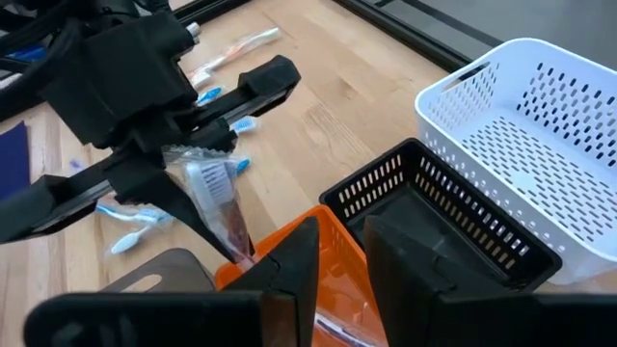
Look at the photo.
To get the black basket at (408,189) more centred, should the arm rotate the camera a bit left?
Answer: no
Trimming one side off the image so that the black basket at (408,189) stays in, which side goes, the right or left?
Answer: left
Starting from the centre of the picture, which direction leads toward the white basket at (517,123), right or left?
Answer: right
